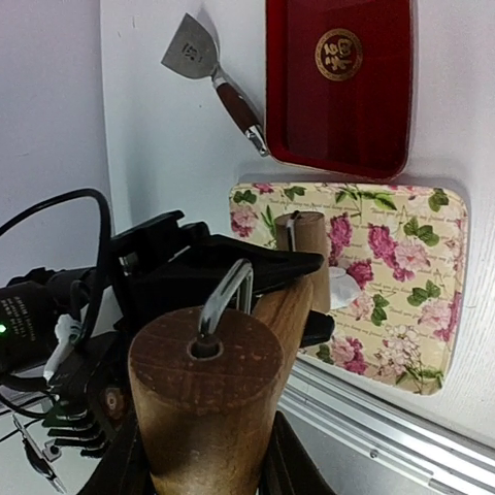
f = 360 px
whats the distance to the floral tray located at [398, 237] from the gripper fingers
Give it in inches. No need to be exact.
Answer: About 11 in from the floral tray located at [398, 237].
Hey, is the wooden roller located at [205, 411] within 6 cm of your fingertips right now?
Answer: yes
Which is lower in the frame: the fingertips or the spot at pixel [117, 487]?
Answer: In the frame, the spot at pixel [117, 487] appears lower than the fingertips.
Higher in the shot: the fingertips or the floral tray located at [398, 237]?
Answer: The floral tray located at [398, 237] is higher in the shot.
